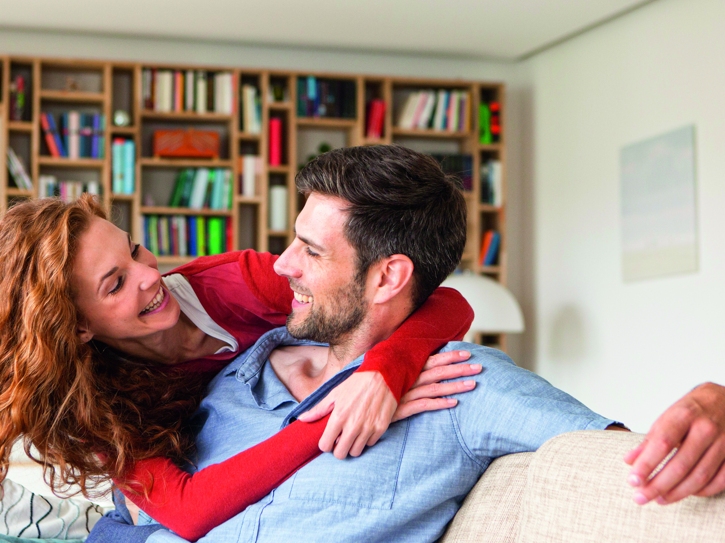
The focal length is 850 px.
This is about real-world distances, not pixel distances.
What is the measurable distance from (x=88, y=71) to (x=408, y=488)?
4.37 meters

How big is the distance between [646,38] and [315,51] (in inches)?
76.2

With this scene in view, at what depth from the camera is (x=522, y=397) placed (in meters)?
1.26

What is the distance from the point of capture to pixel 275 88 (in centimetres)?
506

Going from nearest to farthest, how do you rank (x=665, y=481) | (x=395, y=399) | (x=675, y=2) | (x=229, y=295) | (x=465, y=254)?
1. (x=665, y=481)
2. (x=395, y=399)
3. (x=229, y=295)
4. (x=675, y=2)
5. (x=465, y=254)

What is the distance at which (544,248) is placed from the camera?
17.8 ft

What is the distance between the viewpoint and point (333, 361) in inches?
63.7

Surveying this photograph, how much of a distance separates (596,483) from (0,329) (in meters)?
1.02

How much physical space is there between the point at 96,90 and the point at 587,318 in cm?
321

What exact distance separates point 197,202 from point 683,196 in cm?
263

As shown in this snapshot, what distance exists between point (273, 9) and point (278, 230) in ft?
4.12

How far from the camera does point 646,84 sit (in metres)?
4.61

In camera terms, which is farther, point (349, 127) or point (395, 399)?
point (349, 127)

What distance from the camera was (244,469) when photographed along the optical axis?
1303 mm

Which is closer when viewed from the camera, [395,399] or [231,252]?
[395,399]

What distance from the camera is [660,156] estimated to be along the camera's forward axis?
448 centimetres

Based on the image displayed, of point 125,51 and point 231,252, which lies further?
point 125,51

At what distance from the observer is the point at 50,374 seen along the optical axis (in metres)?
1.46

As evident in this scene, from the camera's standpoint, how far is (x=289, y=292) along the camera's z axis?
1.81m

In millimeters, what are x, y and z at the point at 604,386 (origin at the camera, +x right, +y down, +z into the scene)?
(1355, 643, 4836)

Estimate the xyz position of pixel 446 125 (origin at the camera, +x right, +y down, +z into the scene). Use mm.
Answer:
(517, -905, 5300)

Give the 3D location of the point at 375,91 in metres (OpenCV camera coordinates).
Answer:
(0.08, -1.15, 5.42)

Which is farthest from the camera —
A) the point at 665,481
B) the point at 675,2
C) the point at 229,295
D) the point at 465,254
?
the point at 465,254
